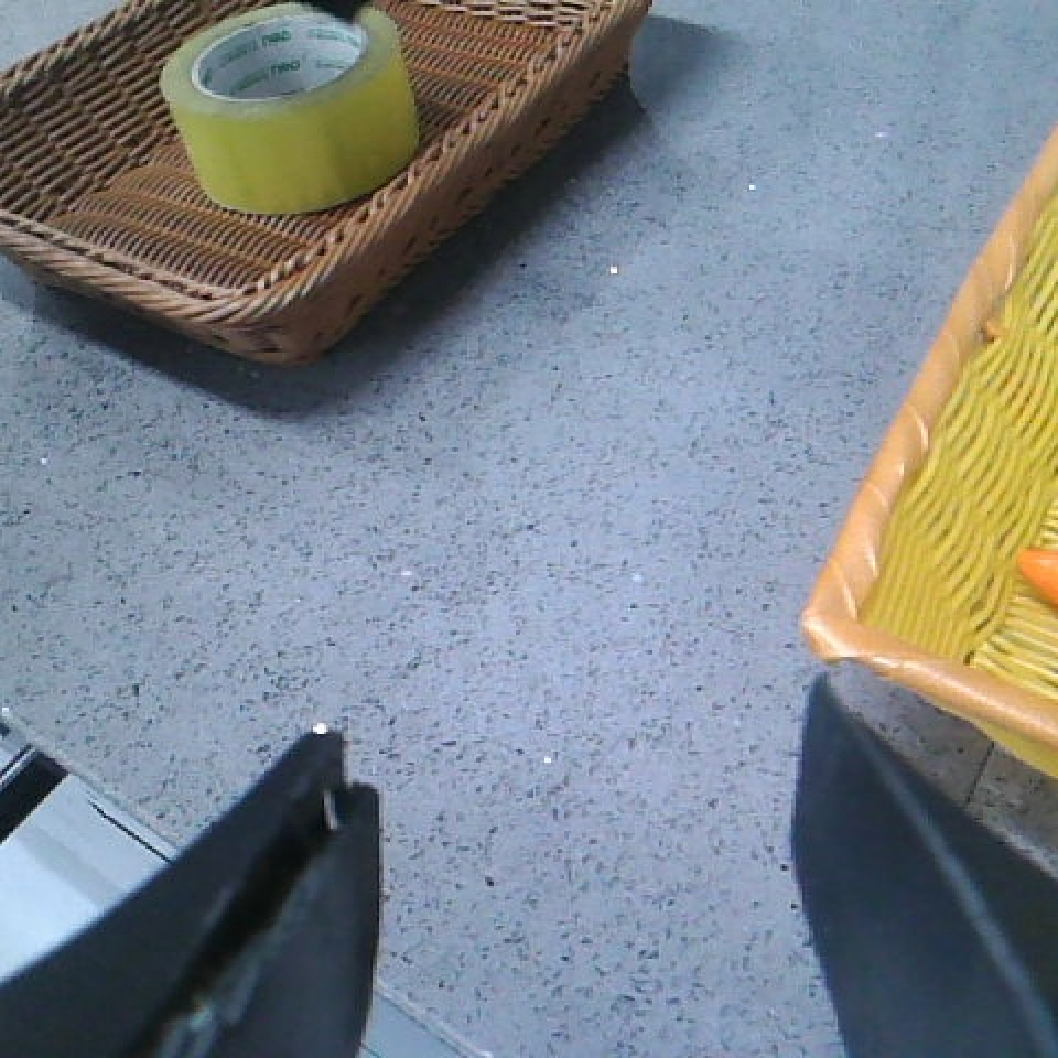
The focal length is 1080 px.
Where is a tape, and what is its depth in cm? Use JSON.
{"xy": [287, 98], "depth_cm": 47.3}
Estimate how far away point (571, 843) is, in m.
0.309
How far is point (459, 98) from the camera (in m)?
0.563
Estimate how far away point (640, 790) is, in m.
0.317
